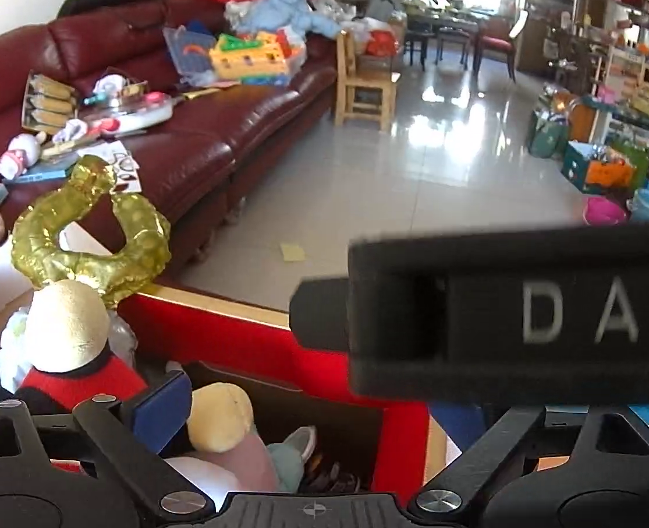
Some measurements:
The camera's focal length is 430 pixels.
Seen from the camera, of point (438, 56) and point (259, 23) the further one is point (438, 56).
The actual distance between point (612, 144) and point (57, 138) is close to 2.88 metres.
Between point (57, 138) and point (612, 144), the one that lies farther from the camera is point (612, 144).
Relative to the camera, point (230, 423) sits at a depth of 0.19 metres.
